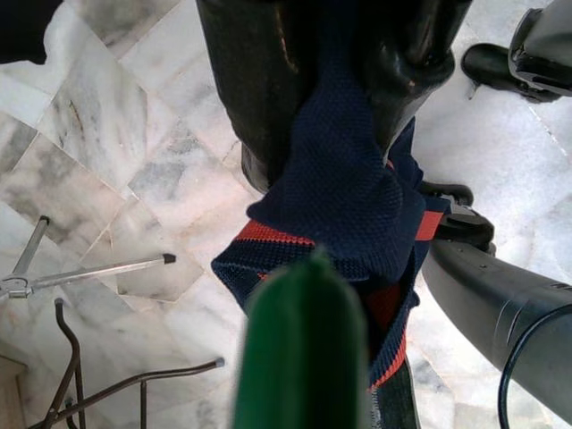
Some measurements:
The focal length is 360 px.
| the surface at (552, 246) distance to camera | 75.9 cm |
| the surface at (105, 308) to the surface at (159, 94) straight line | 68.7 cm |
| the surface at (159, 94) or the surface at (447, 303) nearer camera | the surface at (447, 303) |
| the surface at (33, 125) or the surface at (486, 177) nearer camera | the surface at (486, 177) |
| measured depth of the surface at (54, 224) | 106.3 cm |
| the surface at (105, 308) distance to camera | 111.5 cm |
